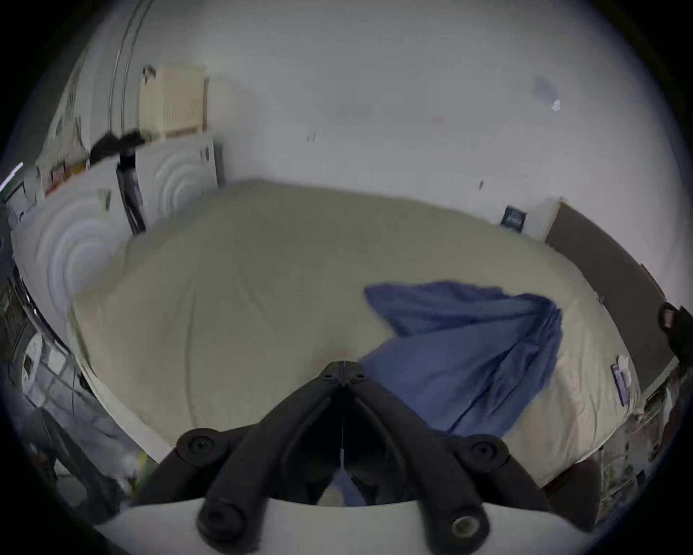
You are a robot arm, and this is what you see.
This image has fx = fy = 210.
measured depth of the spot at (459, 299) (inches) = 14.3
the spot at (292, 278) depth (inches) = 15.2
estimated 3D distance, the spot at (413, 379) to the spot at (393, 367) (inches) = 1.3
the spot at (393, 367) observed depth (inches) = 10.3
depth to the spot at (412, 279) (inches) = 16.5
